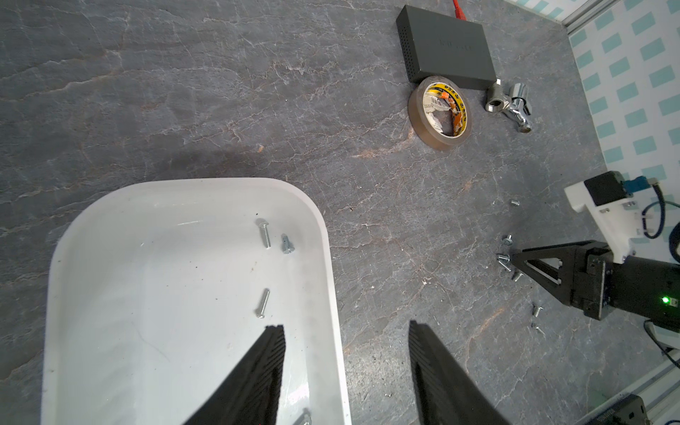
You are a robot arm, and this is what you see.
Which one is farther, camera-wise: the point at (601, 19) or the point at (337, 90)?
point at (601, 19)
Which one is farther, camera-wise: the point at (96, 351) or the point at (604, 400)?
point at (604, 400)
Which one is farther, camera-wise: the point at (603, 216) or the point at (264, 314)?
point at (603, 216)
